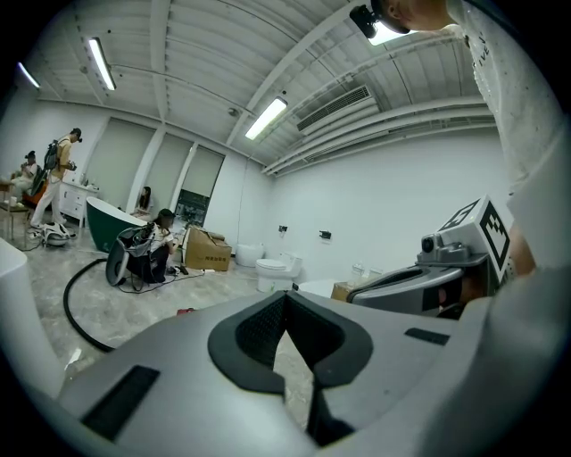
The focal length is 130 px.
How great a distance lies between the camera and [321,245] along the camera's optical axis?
6.837ft

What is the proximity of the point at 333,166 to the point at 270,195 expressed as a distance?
6.564 ft

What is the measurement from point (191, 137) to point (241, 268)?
335.8 cm

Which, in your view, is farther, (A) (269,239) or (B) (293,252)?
(A) (269,239)

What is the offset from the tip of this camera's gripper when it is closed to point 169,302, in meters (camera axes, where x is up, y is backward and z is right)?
(-0.664, -0.833, -1.086)

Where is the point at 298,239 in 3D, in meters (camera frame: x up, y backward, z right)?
(-0.251, -2.524, 0.272)

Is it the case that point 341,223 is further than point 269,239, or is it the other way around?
point 269,239

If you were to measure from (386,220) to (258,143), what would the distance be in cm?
304.9

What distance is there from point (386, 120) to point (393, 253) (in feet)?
5.54

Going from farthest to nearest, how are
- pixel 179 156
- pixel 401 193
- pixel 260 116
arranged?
pixel 179 156
pixel 260 116
pixel 401 193

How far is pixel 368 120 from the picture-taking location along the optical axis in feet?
4.16

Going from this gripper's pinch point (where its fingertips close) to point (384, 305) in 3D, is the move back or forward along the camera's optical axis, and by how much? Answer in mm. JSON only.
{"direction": "back", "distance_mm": 23}

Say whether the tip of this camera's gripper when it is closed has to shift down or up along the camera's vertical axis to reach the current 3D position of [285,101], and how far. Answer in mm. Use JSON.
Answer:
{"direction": "up", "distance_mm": 1719}

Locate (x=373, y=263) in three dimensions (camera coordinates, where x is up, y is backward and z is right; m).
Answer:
(-0.447, -1.406, 1.066)

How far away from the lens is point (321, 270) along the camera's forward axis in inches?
77.77

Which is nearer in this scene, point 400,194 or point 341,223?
point 400,194

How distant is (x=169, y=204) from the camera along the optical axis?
2.52 meters

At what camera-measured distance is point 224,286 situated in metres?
1.67

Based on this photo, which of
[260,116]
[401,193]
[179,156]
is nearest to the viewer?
[401,193]

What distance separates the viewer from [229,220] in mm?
3264

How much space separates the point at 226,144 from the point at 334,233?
312.7 cm

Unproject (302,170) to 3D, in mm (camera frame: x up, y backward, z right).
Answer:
(1247, -2876, 402)

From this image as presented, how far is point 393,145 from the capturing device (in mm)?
1379

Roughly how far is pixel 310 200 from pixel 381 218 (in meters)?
1.31

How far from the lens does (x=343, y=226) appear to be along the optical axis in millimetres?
1843

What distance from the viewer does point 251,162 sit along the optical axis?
3475mm

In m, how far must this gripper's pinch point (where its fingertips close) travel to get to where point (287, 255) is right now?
2.11
